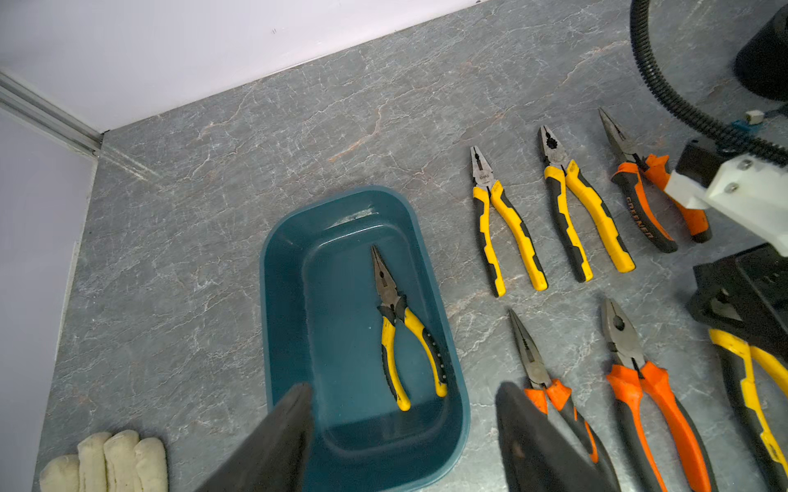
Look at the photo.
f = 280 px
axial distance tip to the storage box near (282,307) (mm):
164
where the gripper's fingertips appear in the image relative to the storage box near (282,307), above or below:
below
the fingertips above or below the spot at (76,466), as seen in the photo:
above
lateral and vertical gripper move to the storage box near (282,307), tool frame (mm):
119 to the left and 97 down
